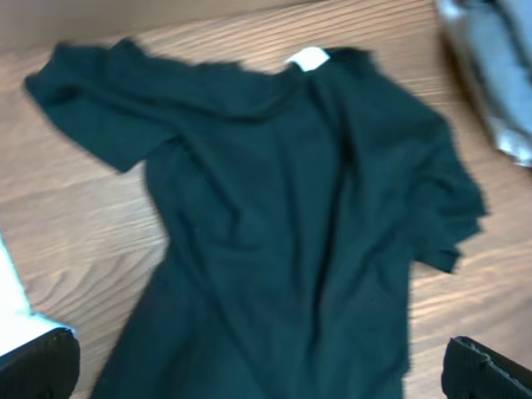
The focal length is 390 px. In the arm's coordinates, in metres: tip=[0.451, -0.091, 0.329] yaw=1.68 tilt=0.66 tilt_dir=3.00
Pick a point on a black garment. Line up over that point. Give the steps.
Black garment: pixel (312, 188)
Where the gripper would land: (204, 298)
Error right in the picture ≈ 0.122 m
Error up in the picture ≈ 0.127 m
Picture right, in the arm's axes = (cos(yaw), sin(yaw)) = (cos(1.68), sin(1.68)) = (-0.109, 0.994)
Picture up, in the arm's axes = (-sin(yaw), cos(yaw)) = (-0.994, -0.109)
Move = error right × picture right + error up × picture up = 0.122 × (-0.109, 0.994) + 0.127 × (-0.994, -0.109) = (-0.140, 0.107) m
New position = tip + move = (0.451, -0.091) + (-0.140, 0.107) = (0.311, 0.016) m
Distance to move = √((-0.140)² + 0.107²) = 0.176 m
Lined up before the move (within 0.02 m)? 0.176 ≥ 0.02, so no
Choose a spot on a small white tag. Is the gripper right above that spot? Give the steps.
Small white tag: pixel (312, 57)
Where the gripper would land: (204, 298)
Error right in the picture ≈ 0.111 m
Error up in the picture ≈ 0.271 m
Picture right, in the arm's axes = (cos(yaw), sin(yaw)) = (cos(1.68), sin(1.68)) = (-0.109, 0.994)
Picture up, in the arm's axes = (-sin(yaw), cos(yaw)) = (-0.994, -0.109)
Move = error right × picture right + error up × picture up = 0.111 × (-0.109, 0.994) + 0.271 × (-0.994, -0.109) = (-0.281, 0.081) m
New position = tip + move = (0.451, -0.091) + (-0.281, 0.081) = (0.170, -0.010) m
Distance to move = √((-0.281)² + 0.081²) = 0.292 m
Lined up (within 0.02 m)? 0.292 ≥ 0.02, so no
